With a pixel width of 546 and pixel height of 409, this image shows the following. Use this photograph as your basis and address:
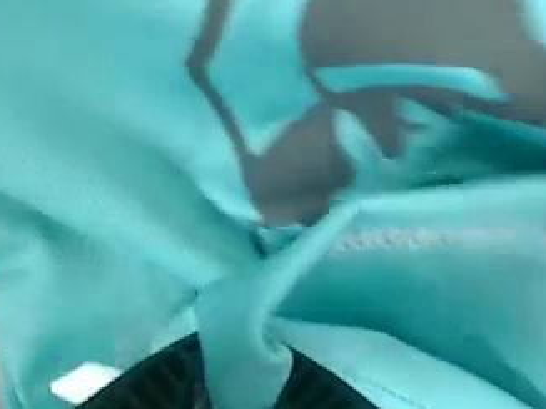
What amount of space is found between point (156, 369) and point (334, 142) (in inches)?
1.97

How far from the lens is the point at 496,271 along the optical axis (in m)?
0.14

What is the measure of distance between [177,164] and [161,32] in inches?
0.93

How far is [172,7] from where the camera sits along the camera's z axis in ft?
0.42

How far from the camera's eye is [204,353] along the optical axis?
0.12 meters

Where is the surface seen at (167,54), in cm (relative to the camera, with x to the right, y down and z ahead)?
(-1.8, -2.6, 13.0)

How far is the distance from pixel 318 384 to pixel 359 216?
32mm

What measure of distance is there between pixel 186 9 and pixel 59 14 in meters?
0.02

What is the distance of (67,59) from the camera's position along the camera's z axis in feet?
0.43

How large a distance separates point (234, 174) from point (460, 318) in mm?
51

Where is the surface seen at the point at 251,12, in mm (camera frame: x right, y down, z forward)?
(-4, -32, 127)

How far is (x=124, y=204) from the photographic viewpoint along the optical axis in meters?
0.14

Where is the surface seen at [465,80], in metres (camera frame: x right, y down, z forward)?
(0.033, -0.021, 0.129)

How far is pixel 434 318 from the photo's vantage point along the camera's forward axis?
0.14 metres

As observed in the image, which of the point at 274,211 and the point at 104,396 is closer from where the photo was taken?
the point at 104,396

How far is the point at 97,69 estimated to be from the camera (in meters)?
0.13

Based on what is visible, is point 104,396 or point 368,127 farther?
point 368,127

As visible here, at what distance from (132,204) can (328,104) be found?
4.0cm

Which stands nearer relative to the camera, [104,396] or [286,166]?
[104,396]

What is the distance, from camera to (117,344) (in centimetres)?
15.5

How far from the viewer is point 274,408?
117 millimetres
